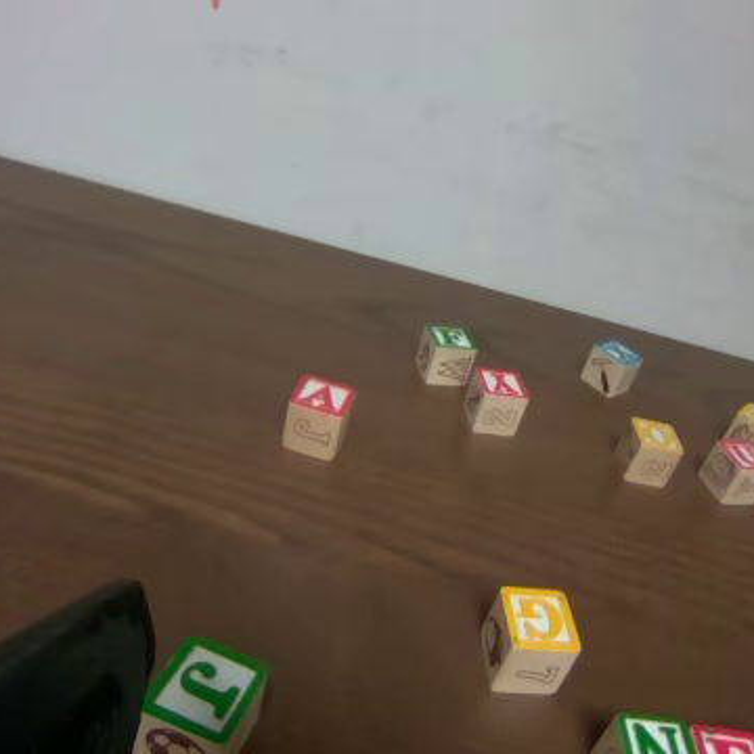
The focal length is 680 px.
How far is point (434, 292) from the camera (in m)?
0.593
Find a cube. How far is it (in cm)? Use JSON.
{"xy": [530, 637], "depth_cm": 27.2}
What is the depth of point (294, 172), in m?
0.580
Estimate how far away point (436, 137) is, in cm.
56.4
